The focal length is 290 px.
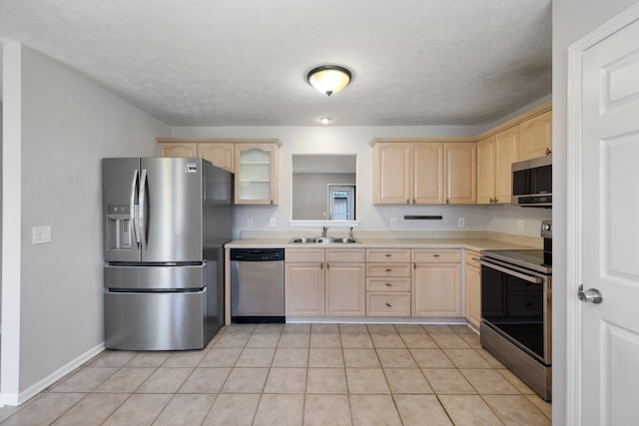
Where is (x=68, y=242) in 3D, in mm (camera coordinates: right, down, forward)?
(-1961, 234, 2256)

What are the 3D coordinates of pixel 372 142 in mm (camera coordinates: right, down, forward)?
(671, -890, 3627)

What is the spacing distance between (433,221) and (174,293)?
311cm

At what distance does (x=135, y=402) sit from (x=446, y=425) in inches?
78.6

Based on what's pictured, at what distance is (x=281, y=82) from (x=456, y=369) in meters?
2.79

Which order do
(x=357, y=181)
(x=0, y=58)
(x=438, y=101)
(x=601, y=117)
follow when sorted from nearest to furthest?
1. (x=601, y=117)
2. (x=0, y=58)
3. (x=438, y=101)
4. (x=357, y=181)

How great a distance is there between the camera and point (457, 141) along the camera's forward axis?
3.46 metres

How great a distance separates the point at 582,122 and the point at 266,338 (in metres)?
2.87

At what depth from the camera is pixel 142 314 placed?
2.57 metres

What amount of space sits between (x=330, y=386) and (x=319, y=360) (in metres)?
0.37

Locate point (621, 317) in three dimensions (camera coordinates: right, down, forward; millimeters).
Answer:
(1253, 435, 1198)

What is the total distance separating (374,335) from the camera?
2.95 meters

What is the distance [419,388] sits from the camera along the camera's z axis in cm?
207

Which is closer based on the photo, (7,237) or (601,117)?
(601,117)

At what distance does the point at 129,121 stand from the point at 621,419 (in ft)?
13.5

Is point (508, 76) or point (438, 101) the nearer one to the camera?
point (508, 76)

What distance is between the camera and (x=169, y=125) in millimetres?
3734

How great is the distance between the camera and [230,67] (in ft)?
7.39

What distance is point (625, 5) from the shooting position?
3.83 feet

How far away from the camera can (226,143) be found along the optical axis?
3.54m

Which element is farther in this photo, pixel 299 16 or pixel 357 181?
pixel 357 181

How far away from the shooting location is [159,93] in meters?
2.75

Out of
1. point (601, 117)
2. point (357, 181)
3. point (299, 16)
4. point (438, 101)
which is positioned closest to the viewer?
point (601, 117)
